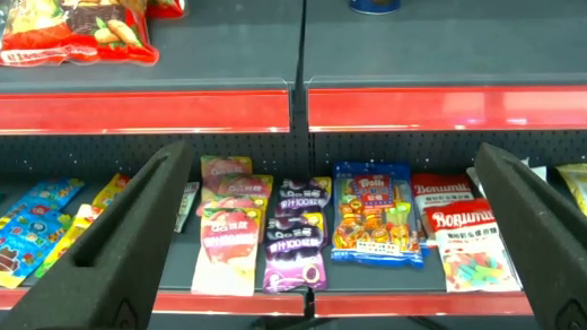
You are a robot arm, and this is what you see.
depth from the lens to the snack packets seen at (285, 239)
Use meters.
0.683
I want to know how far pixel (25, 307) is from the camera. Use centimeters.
7.4
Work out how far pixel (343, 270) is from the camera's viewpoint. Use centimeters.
64.0
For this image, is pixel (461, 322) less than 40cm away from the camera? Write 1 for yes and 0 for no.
0
